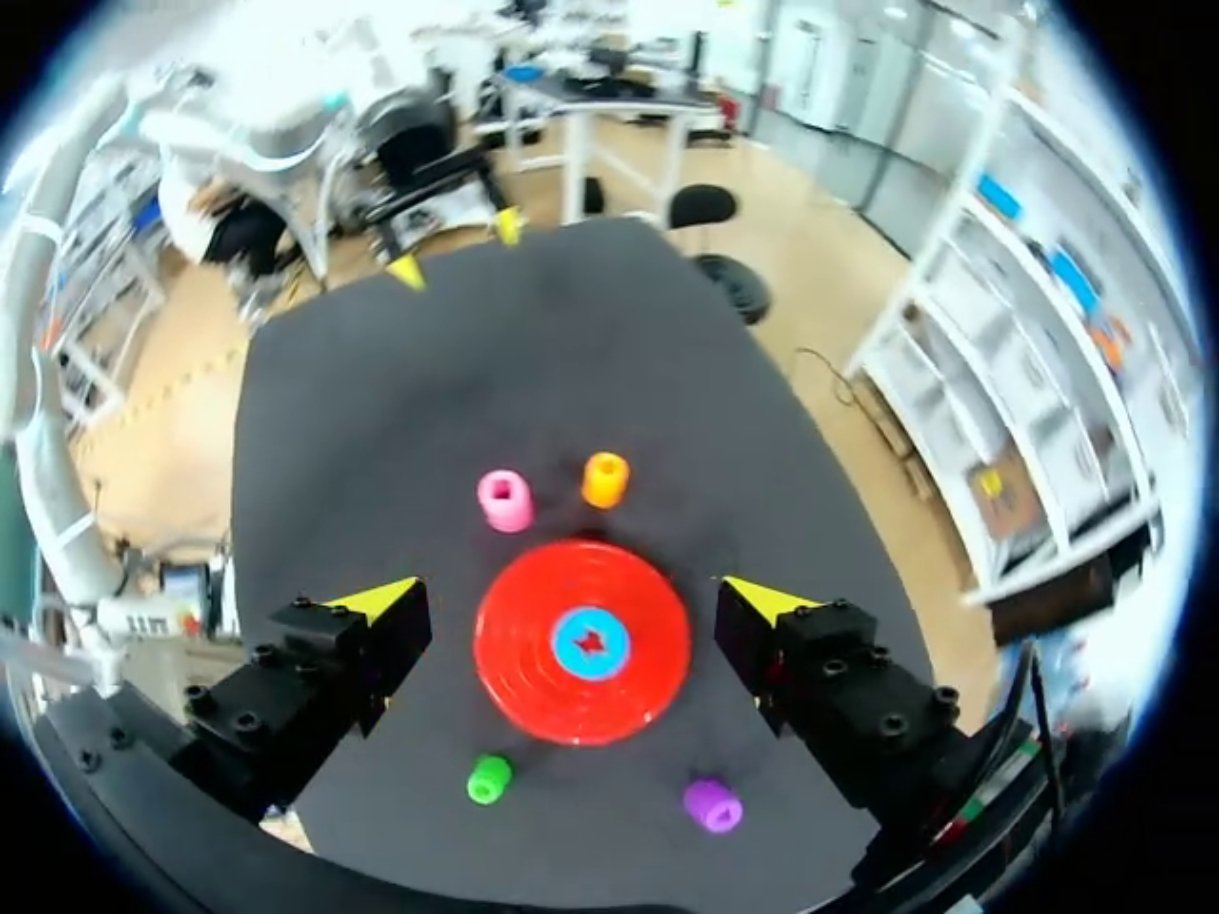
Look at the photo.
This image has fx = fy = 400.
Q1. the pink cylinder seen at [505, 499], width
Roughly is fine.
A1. 4 centimetres

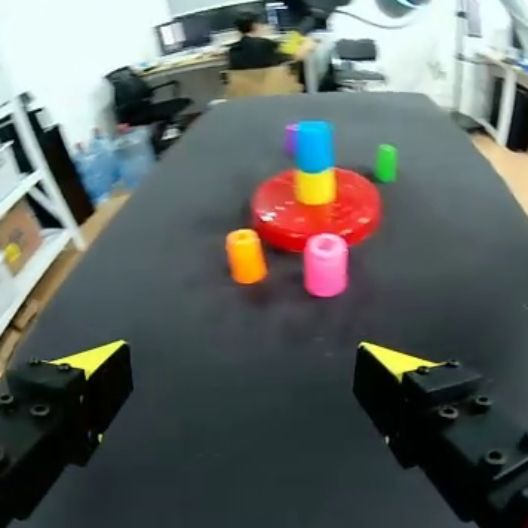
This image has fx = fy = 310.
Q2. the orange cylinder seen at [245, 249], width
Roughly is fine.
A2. 4 centimetres

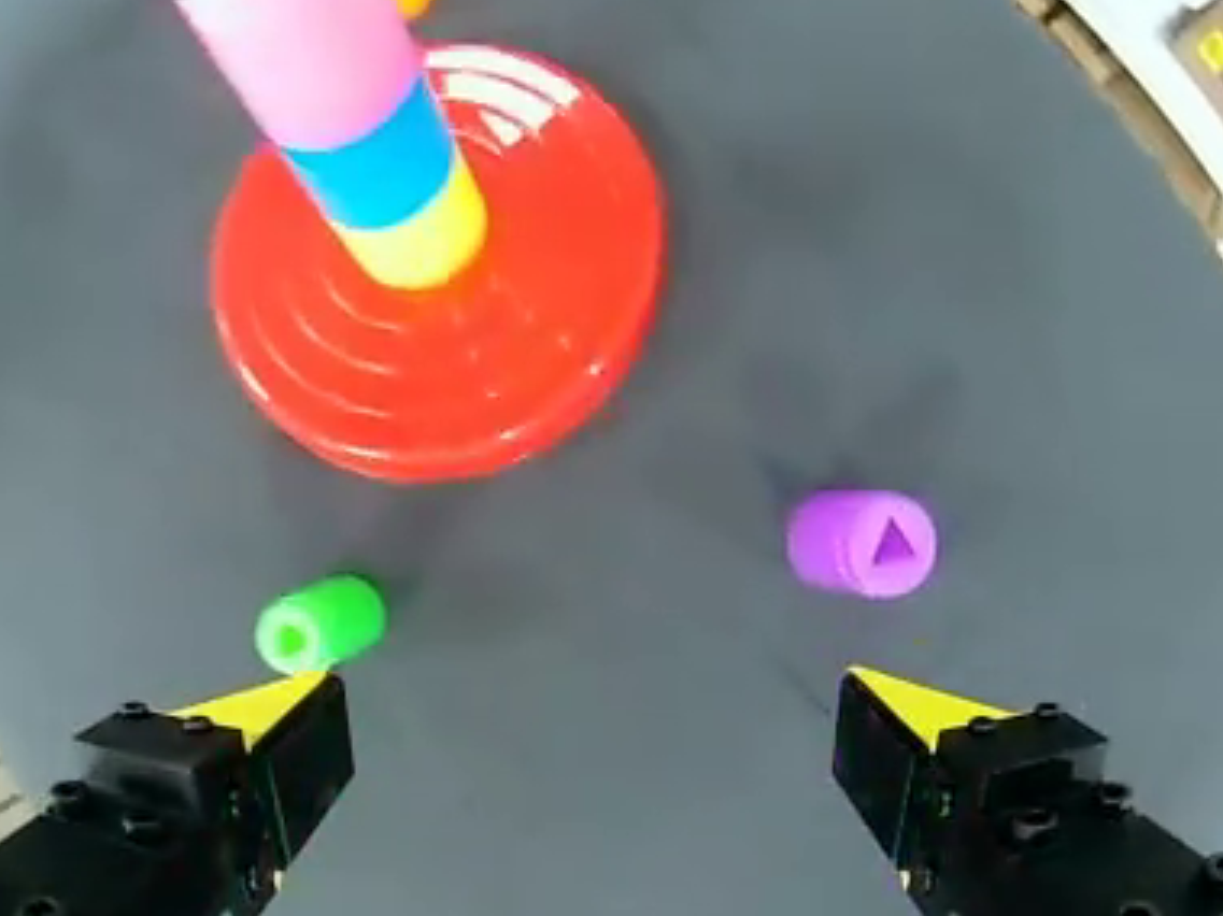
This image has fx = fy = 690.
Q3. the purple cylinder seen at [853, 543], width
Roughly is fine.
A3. 3 centimetres

